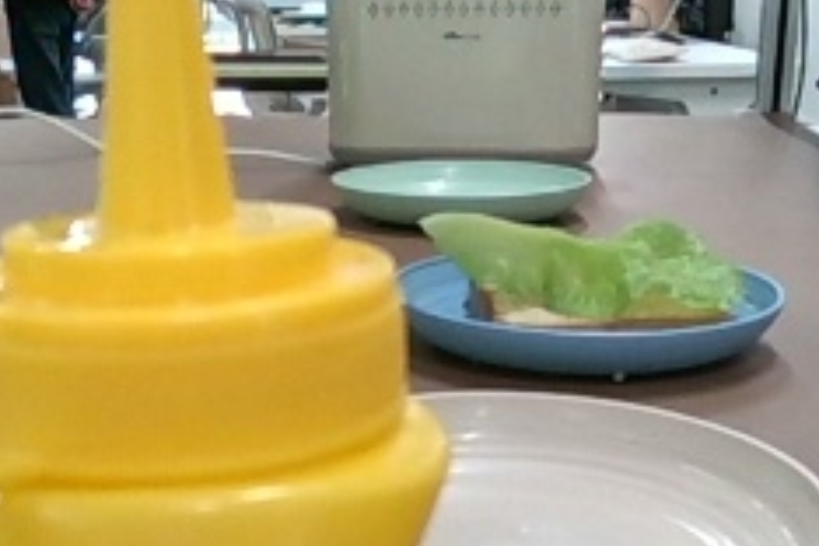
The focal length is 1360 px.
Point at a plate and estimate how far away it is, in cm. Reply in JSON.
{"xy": [610, 540], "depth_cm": 42.9}
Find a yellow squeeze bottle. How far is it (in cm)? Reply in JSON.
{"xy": [173, 358], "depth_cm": 9.7}
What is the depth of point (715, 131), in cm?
155.5
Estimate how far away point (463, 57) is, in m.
1.201
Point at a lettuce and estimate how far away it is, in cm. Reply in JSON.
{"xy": [649, 271], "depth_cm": 65.5}
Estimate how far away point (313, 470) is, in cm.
10.2
